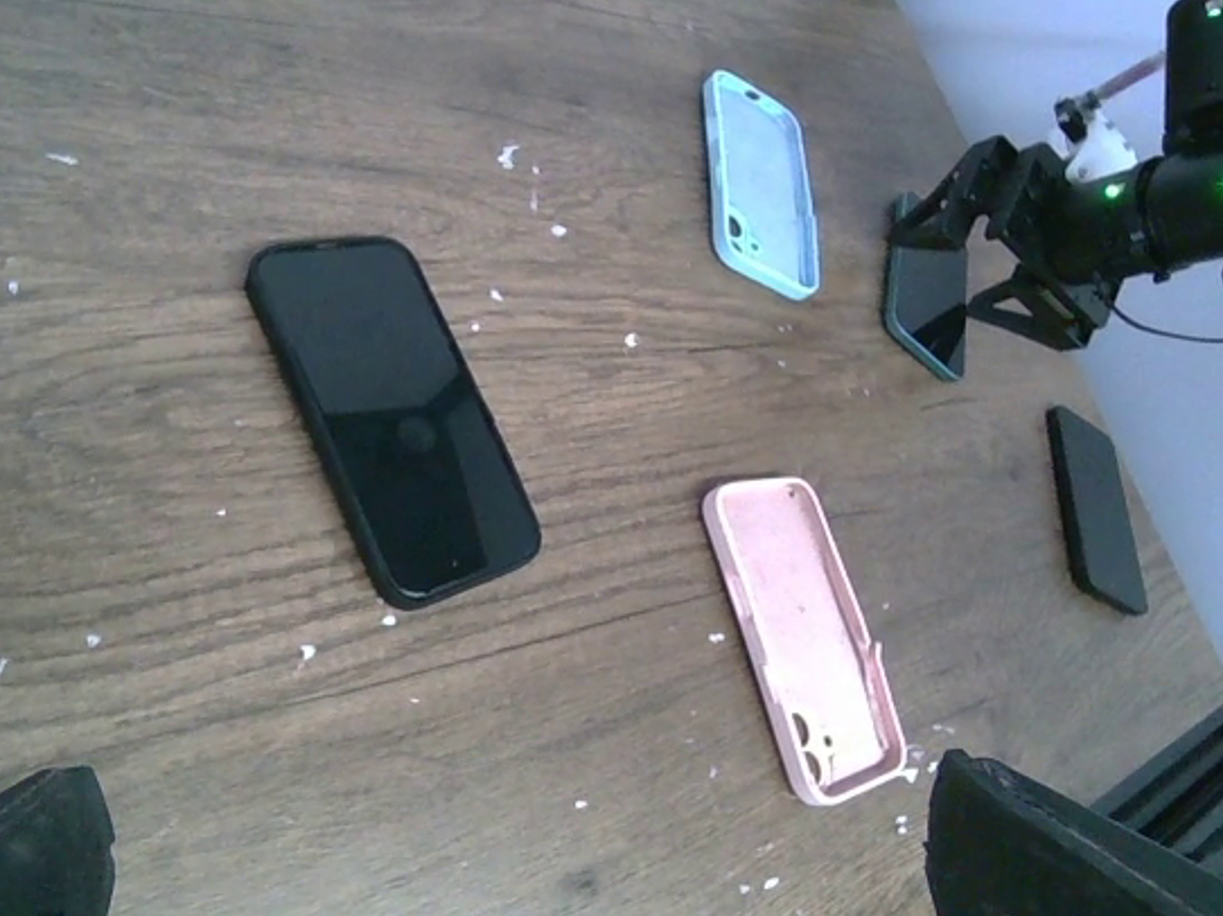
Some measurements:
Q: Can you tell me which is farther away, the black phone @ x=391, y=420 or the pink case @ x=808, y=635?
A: The pink case, I'd say.
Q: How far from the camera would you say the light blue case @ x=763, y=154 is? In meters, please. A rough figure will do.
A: It's roughly 0.56m from the lens.
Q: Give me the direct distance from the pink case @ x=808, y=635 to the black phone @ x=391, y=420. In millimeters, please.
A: Roughly 232mm in a straight line.
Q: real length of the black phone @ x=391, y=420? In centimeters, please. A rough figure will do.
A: My estimate is 15cm.
